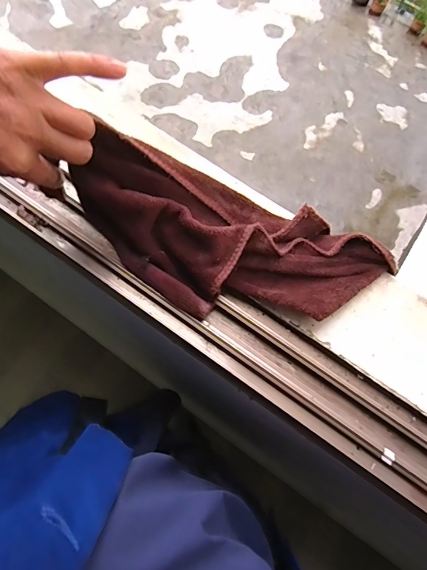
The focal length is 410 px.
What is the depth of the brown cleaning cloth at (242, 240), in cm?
33.3
